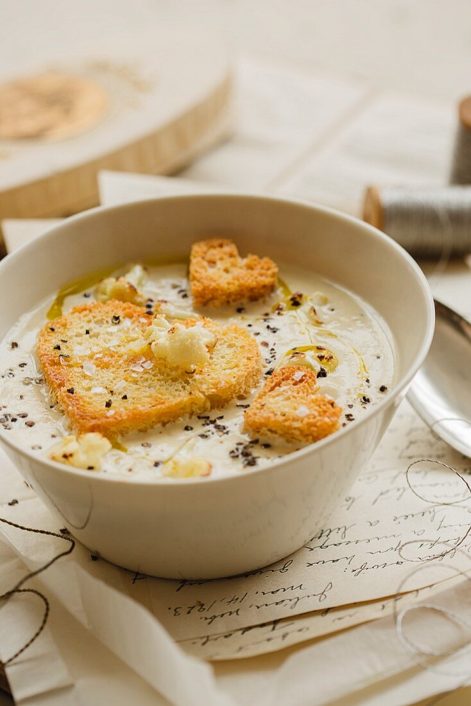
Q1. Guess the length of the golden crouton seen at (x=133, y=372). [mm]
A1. My estimate is 71 mm.

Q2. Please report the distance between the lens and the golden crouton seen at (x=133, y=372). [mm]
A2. Somewhere near 391 mm.

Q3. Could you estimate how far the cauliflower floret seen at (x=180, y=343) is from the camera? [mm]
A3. 385 mm or so.

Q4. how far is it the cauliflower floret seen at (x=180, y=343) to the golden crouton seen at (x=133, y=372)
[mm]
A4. Around 19 mm.

